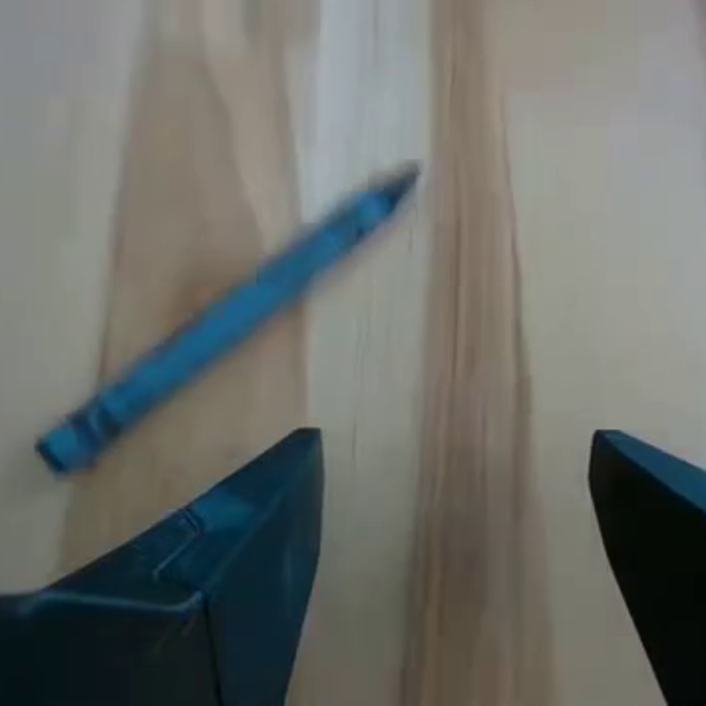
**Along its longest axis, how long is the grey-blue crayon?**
It measures roughly 8.5 cm.

